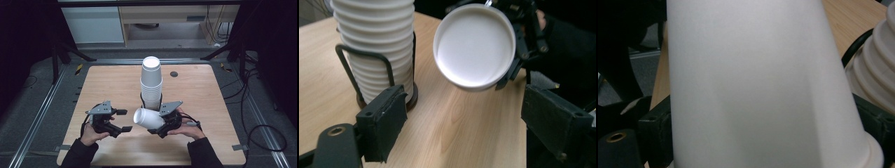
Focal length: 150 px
Distance, the spot at pixel <343, 111> to the spot at pixel <392, 117>? (in centimetres) Tell me briefly. Roughly 22.8cm in a straight line.
The spot at pixel <392, 117> is how far from the camera? (in centimetres) Tell me briefly. That's 7.8cm.
please estimate depth for the spot at pixel <400, 13>
(in centimetres) Tell me briefly. Depth: 16.3cm.
Give an estimate of the distance between the spot at pixel <463, 42> and the spot at pixel <508, 161>. (in centimetres) Tell me briefly. Best guess: 19.4cm.
the depth at the spot at pixel <508, 161>? (in centimetres) Tell me briefly. 23.5cm from the camera.
